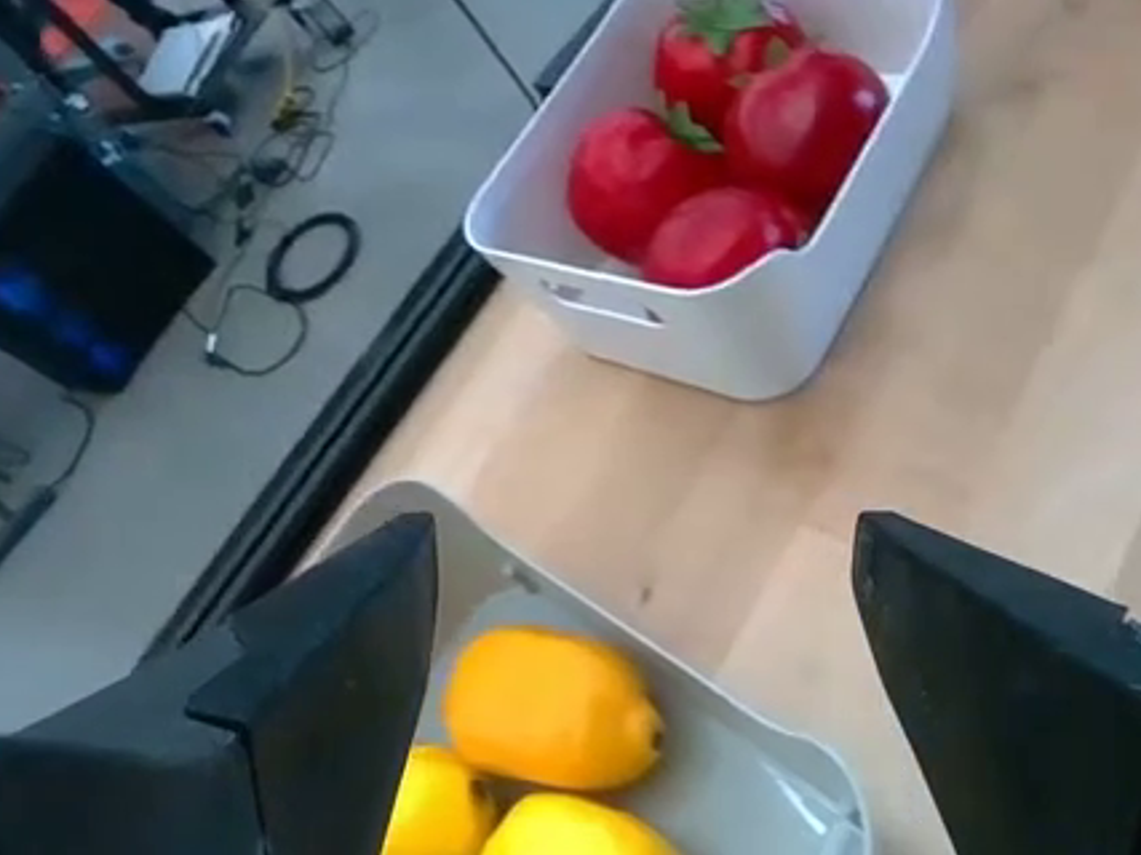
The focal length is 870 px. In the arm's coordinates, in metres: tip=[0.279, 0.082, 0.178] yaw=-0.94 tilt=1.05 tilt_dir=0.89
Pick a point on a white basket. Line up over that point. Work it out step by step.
White basket: pixel (733, 337)
Where the gripper would land: (866, 836)
Offset right in the image ≈ -0.008 m
Offset up in the image ≈ 0.152 m
Image right, in the arm's axes = (cos(yaw), sin(yaw)) = (cos(-0.94), sin(-0.94)) = (0.590, -0.808)
Image up, in the arm's axes = (-sin(yaw), cos(yaw)) = (0.808, 0.590)
Move = offset right × image right + offset up × image up = -0.008 × (0.590, -0.808) + 0.152 × (0.808, 0.590) = (0.118, 0.096) m
New position = tip + move = (0.279, 0.082) + (0.118, 0.096) = (0.397, 0.178) m
Distance to move = √(0.118² + 0.096²) = 0.152 m
Already lined up (within 0.02 m)? 0.152 ≥ 0.02, so no
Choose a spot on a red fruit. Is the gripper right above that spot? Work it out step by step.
Red fruit: pixel (733, 223)
Where the gripper would land: (866, 836)
Offset right in the image ≈ 0.001 m
Offset up in the image ≈ 0.188 m
Image right, in the arm's axes = (cos(yaw), sin(yaw)) = (cos(-0.94), sin(-0.94)) = (0.590, -0.808)
Image up, in the arm's axes = (-sin(yaw), cos(yaw)) = (0.808, 0.590)
Move = offset right × image right + offset up × image up = 0.001 × (0.590, -0.808) + 0.188 × (0.808, 0.590) = (0.152, 0.110) m
New position = tip + move = (0.279, 0.082) + (0.152, 0.110) = (0.431, 0.192) m
Distance to move = √(0.152² + 0.110²) = 0.188 m
Lined up (within 0.02 m)? 0.188 ≥ 0.02, so no
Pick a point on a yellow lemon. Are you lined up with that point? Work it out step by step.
Yellow lemon: pixel (567, 842)
Where the gripper would land: (866, 836)
Offset right in the image ≈ -0.079 m
Offset up in the image ≈ -0.001 m
Image right, in the arm's axes = (cos(yaw), sin(yaw)) = (cos(-0.94), sin(-0.94)) = (0.590, -0.808)
Image up, in the arm's axes = (-sin(yaw), cos(yaw)) = (0.808, 0.590)
Move = offset right × image right + offset up × image up = -0.079 × (0.590, -0.808) + (-0.001) × (0.808, 0.590) = (-0.047, 0.063) m
New position = tip + move = (0.279, 0.082) + (-0.047, 0.063) = (0.232, 0.145) m
Distance to move = √((-0.047)² + 0.063²) = 0.079 m
Lined up (within 0.02 m)? 0.079 ≥ 0.02, so no
